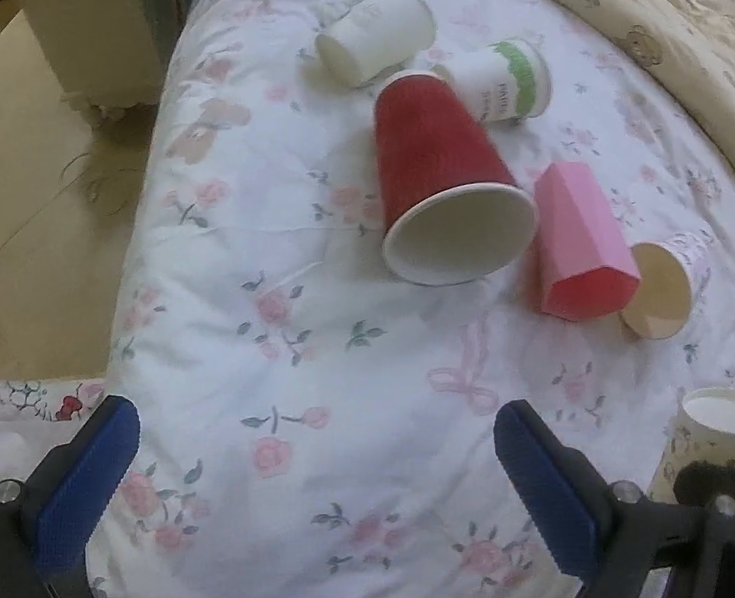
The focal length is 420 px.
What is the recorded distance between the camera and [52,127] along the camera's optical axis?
0.80m

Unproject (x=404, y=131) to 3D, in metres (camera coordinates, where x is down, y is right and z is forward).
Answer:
(-0.095, 0.023, 0.227)

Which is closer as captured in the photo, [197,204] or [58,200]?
[197,204]

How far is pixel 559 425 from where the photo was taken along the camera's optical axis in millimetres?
239

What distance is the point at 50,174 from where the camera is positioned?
76.0cm

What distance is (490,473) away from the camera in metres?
0.22

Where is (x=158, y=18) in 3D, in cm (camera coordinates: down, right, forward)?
(-33.5, -23.8, 37.0)

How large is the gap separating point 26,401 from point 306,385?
1.686 ft

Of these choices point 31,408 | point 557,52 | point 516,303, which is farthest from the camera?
point 31,408

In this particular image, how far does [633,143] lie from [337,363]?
0.39m

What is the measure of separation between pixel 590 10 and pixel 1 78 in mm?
1643

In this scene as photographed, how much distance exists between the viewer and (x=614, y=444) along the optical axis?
238mm

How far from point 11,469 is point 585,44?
1000mm

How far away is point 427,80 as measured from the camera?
248 mm

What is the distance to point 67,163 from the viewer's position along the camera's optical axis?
0.78m

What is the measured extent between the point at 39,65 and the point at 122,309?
1.34 metres

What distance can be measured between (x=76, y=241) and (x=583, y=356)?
2.943ft

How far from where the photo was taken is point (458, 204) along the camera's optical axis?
0.20 metres

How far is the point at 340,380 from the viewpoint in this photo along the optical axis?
0.22m

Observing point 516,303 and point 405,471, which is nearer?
point 405,471

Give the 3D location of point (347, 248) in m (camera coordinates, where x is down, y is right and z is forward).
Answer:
(-0.031, -0.012, 0.255)

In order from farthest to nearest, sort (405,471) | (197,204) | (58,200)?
(58,200)
(197,204)
(405,471)

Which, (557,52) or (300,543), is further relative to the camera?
(557,52)
